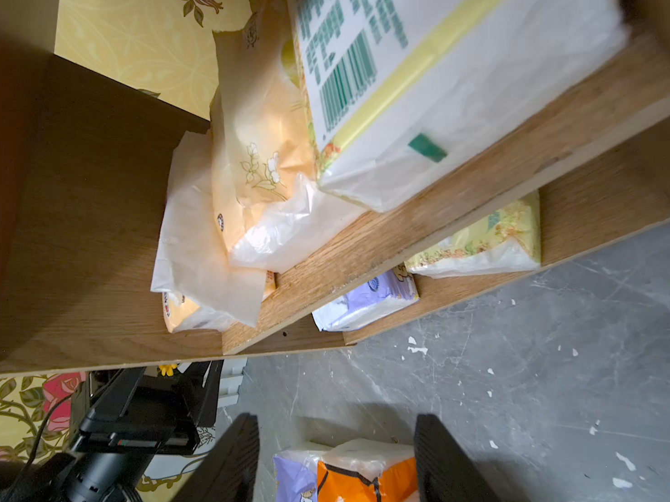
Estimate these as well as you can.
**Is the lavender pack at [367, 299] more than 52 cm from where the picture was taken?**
no

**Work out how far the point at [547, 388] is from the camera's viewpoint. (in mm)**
The point at [547, 388] appears at a camera distance of 241 mm.

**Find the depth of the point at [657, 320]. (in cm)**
Measured from the camera, the point at [657, 320] is 20.4 cm away.

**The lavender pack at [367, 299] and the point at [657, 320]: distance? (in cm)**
Measured point to point, the lavender pack at [367, 299] and the point at [657, 320] are 19.6 cm apart.

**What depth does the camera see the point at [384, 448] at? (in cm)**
From the viewpoint of this photo, the point at [384, 448] is 30.5 cm away.

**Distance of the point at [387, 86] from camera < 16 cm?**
yes

